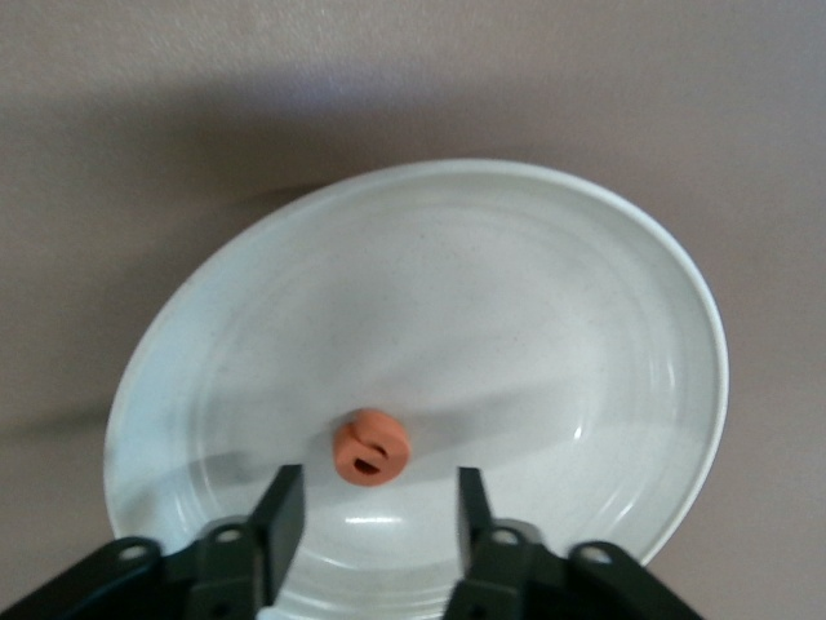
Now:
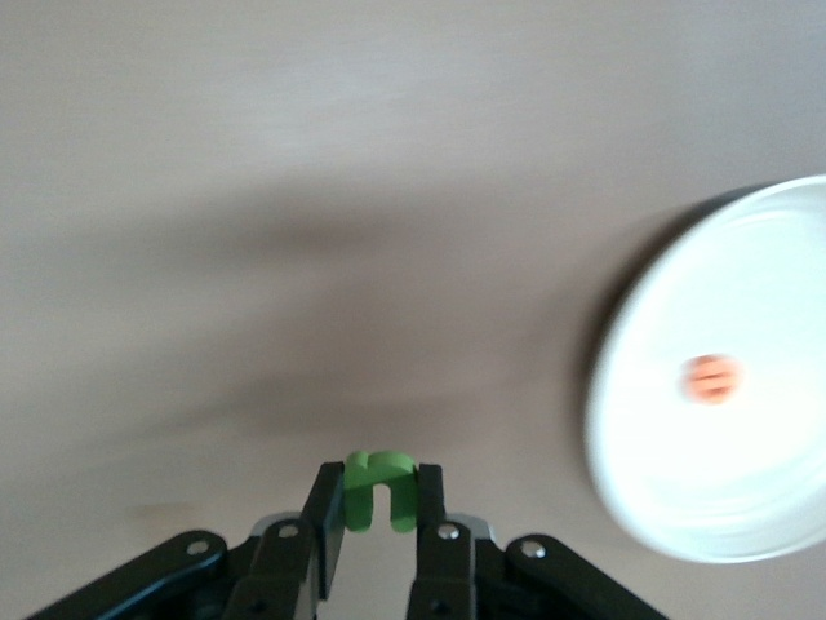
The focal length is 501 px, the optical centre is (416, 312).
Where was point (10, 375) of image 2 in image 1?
out of view
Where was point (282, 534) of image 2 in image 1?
on the gripper
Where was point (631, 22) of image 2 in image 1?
out of view
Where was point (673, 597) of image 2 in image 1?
out of view
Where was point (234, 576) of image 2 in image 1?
on the gripper
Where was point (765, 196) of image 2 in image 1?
[387, 188]
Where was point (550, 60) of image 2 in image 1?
out of view
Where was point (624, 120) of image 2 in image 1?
[154, 26]
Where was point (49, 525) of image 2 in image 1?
out of view
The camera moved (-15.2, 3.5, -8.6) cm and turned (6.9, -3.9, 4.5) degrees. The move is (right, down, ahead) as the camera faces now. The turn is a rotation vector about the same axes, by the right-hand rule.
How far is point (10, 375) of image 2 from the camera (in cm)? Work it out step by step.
In image 1: out of view, so can't triangulate
Estimated depth ≈ 20.9 cm
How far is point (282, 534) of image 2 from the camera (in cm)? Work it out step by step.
In image 1: it moves with the camera, so can't triangulate
Estimated depth ≈ 11.6 cm
